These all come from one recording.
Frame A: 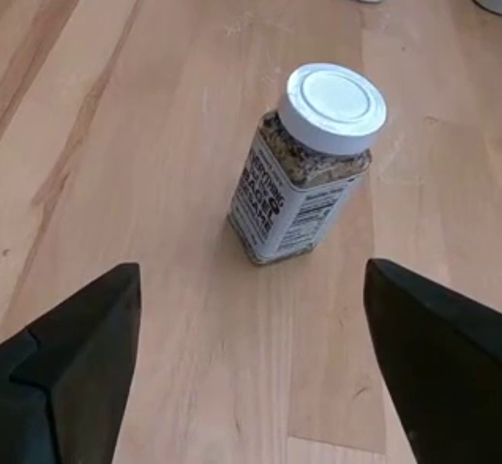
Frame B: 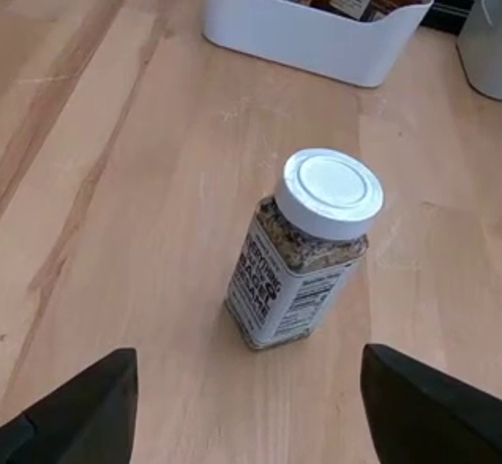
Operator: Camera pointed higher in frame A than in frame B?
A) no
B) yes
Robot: A
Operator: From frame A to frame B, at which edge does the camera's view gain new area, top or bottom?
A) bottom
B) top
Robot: B
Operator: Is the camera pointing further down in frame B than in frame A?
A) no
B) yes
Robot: A
